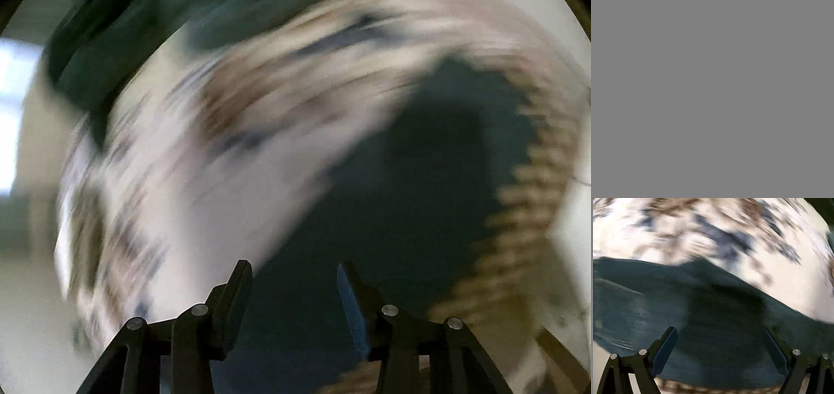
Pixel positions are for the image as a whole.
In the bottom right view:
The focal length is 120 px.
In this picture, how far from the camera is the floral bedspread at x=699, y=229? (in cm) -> 22.4 centimetres
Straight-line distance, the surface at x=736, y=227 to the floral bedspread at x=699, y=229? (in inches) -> 3.4 inches
